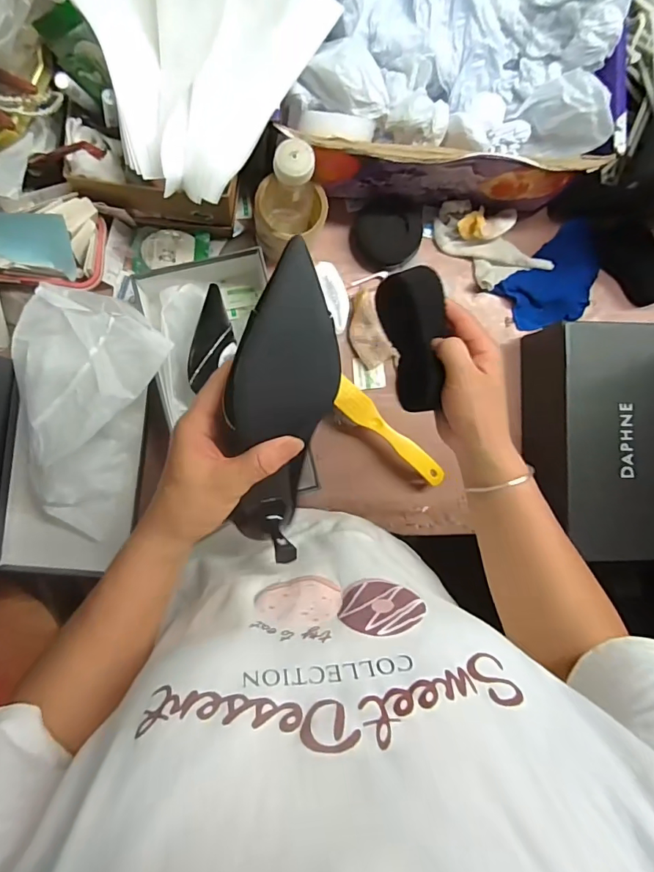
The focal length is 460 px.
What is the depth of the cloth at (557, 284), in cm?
65.1
